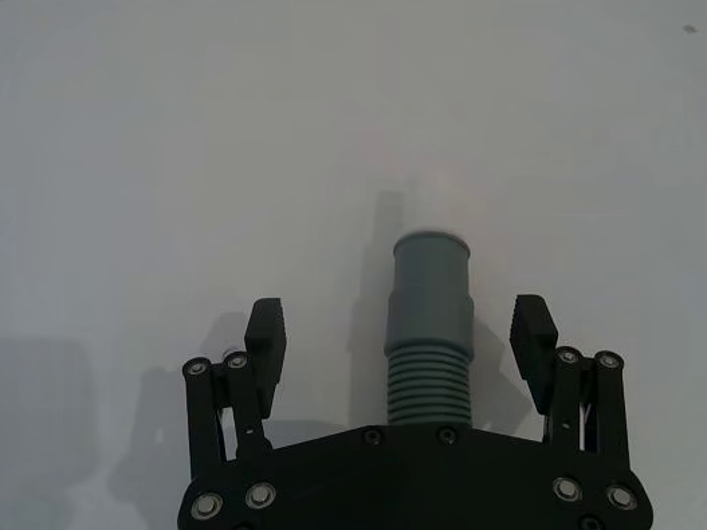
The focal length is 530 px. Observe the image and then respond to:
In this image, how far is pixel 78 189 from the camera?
9.20 inches

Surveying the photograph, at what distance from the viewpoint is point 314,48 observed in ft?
0.893

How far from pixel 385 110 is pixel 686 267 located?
0.143m

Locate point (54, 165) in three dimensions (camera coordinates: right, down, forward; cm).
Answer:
(-13.4, -4.5, 24.1)

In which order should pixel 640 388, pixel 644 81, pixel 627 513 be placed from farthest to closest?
1. pixel 644 81
2. pixel 640 388
3. pixel 627 513

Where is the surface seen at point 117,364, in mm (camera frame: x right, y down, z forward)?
(-86, 36, 198)

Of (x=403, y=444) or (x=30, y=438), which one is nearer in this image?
(x=403, y=444)

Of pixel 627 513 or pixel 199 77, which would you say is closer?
pixel 627 513

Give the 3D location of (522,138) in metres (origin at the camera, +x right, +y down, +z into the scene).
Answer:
(0.074, -0.055, 0.226)

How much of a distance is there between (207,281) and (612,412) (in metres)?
0.151

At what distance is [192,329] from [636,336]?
162 mm

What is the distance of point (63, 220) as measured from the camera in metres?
0.227

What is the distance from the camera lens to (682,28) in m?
0.259

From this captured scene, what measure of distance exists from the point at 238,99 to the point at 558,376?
0.643 feet

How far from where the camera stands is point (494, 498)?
0.332 feet

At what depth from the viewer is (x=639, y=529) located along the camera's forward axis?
0.095 meters

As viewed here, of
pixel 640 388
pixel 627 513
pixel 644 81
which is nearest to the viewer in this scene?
pixel 627 513

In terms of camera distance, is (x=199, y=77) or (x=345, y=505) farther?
(x=199, y=77)

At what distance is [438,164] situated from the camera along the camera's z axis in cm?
22.6

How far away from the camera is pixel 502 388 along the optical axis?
180 mm

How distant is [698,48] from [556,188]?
0.410ft

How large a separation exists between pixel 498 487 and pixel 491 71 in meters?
0.202

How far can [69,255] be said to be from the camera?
0.719 ft
